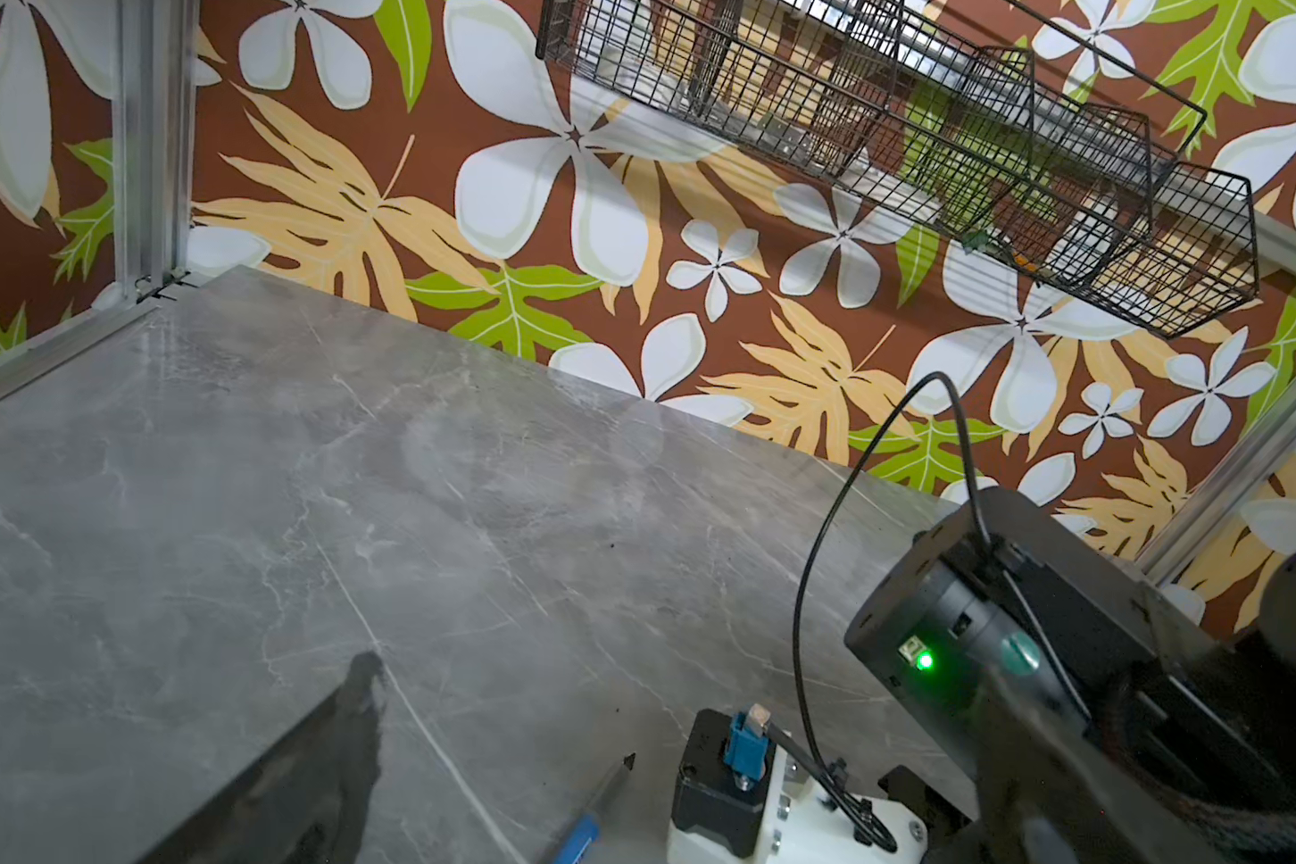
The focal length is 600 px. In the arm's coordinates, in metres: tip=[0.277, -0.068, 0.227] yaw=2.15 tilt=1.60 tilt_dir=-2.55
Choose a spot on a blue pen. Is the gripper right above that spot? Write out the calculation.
Blue pen: at (585, 831)
Going straight down, the gripper lands: below the picture
Offset right in the picture ≈ 0.043 m
Offset up in the picture ≈ 0.104 m
Picture right, in the arm's axes = (cos(yaw), sin(yaw)) = (cos(2.15), sin(2.15)) = (-0.547, 0.837)
Picture up, in the arm's axes = (-sin(yaw), cos(yaw)) = (-0.837, -0.547)
Move = offset right * picture right + offset up * picture up = 0.043 * (-0.547, 0.837) + 0.104 * (-0.837, -0.547) = (-0.111, -0.021) m
New position = tip + move = (0.277, -0.068) + (-0.111, -0.021) = (0.166, -0.089) m
Distance to move = sqrt((-0.111)^2 + (-0.021)^2) = 0.113 m
Lined up (within 0.02 m)? 0.113 >= 0.02, so no
